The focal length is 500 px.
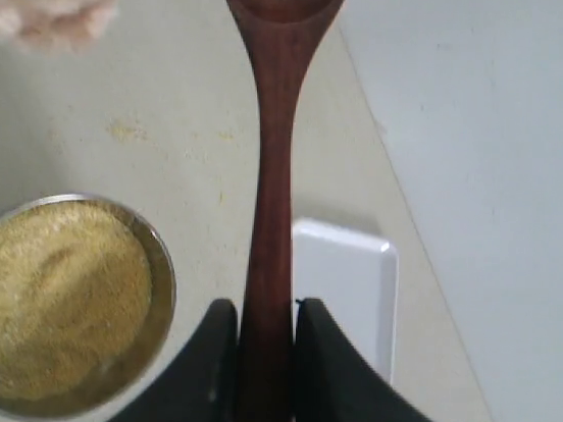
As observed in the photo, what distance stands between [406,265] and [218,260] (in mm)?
299

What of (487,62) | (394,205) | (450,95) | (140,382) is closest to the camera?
(140,382)

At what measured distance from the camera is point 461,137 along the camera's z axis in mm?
567

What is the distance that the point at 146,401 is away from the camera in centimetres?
7.5

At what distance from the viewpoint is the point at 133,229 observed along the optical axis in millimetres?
340

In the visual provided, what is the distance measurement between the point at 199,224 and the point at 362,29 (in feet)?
1.011

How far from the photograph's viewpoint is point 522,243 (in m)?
0.584

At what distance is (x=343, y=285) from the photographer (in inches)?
22.26

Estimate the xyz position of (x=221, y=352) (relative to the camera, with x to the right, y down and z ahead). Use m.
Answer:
(-0.011, 0.025, 0.090)

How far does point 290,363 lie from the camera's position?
102 mm

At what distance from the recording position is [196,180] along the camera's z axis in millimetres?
443

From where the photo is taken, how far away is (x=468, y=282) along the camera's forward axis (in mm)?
667

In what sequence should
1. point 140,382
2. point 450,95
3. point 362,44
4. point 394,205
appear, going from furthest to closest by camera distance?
point 394,205
point 362,44
point 450,95
point 140,382

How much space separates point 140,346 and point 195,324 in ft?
0.334

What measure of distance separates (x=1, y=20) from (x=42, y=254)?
0.489 feet

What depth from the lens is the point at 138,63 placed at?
1.350 feet

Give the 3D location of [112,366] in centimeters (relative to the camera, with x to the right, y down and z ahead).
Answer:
(-11.1, 10.2, 33.1)

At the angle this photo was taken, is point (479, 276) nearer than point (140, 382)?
No

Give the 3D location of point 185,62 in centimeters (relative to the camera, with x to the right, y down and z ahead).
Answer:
(-8.5, -13.2, 44.3)

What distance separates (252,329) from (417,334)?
606mm

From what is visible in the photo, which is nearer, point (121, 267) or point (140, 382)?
point (121, 267)

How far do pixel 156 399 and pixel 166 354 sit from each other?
0.358 metres
